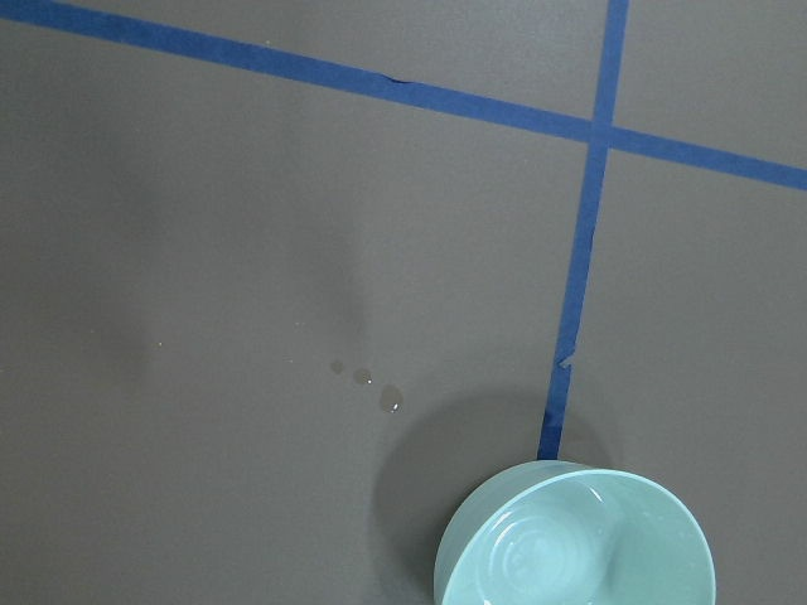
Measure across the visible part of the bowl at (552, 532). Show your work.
Physical span ≈ 10.4 cm
Opposite edges: (445, 532), (701, 532)
Span in the image = 701 - 445 = 256 px
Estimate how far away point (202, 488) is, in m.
0.242
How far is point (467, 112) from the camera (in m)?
0.251
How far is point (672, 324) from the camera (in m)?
0.280
